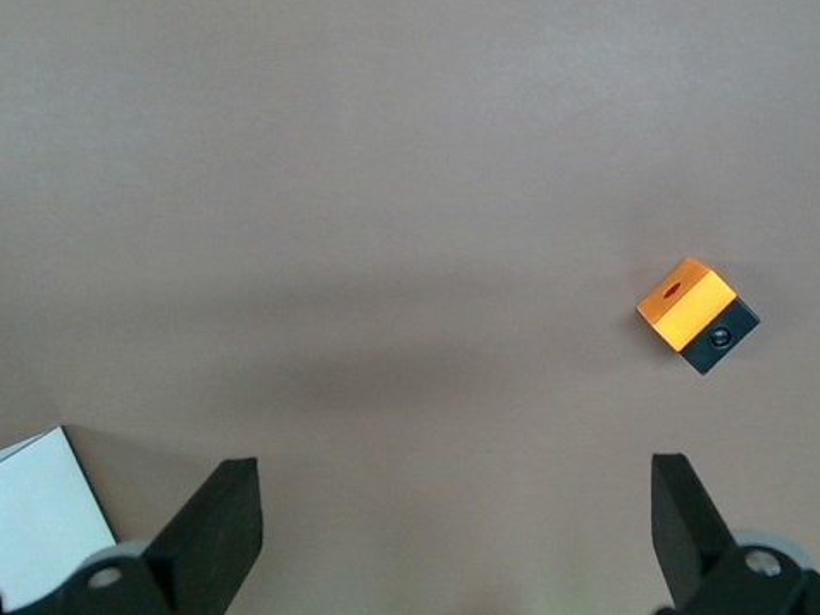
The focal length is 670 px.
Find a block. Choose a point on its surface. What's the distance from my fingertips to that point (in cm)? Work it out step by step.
Where the fingertips would meet: pixel (456, 467), depth ≈ 16.4 cm
Block: pixel (693, 309), depth ≈ 57.5 cm
Ahead = object depth − fingertip depth = 57.5 − 16.4 = 41.1 cm
Right of the fingertips ≈ 17.8 cm
Down from the fingertips ≈ 1.3 cm
Total distance = √(ahead² + right² + down²) = √(41.1² + 17.8² + 1.3²) = 44.8 cm
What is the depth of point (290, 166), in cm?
63.8
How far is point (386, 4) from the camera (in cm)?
62.0
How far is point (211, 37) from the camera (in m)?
0.625
